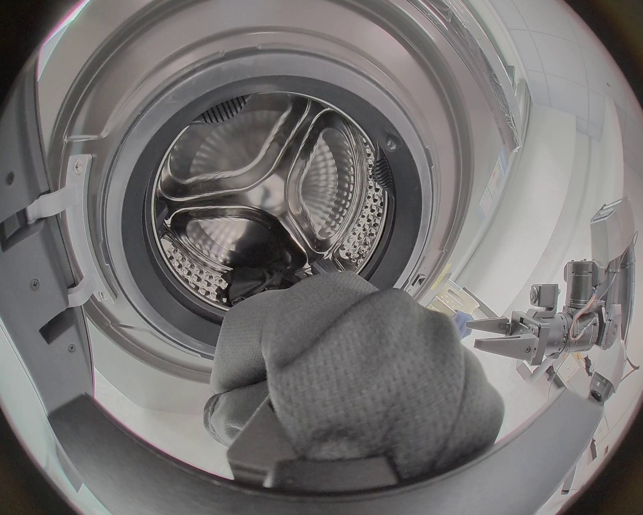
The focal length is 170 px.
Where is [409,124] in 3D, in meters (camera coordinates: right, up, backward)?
(0.070, 0.104, -0.107)

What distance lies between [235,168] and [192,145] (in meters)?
0.11

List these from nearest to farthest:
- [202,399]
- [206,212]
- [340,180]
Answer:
1. [202,399]
2. [206,212]
3. [340,180]

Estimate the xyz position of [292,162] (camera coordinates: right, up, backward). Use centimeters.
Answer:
(-6.1, 20.3, -34.4)

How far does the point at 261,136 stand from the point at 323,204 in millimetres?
219

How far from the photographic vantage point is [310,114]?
31.5 cm

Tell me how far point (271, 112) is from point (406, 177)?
0.33 meters

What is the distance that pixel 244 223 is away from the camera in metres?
0.39

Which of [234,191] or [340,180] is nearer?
[234,191]

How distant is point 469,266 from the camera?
5.174 ft

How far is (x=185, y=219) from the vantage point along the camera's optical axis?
1.106ft

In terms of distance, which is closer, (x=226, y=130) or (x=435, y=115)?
(x=435, y=115)

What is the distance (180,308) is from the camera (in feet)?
0.55

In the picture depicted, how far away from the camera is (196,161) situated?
0.29 meters

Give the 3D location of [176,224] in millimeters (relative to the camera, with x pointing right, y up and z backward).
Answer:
(-337, 76, -330)

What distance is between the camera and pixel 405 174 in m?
0.15

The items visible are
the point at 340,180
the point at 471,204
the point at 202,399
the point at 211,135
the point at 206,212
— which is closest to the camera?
the point at 471,204

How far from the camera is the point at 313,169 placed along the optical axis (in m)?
0.38

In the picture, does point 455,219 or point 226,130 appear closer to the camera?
point 455,219

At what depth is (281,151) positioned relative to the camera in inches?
12.79

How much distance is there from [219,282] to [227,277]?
23 mm

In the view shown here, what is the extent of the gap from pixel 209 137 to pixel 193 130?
0.04m

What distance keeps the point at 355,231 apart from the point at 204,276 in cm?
40.5
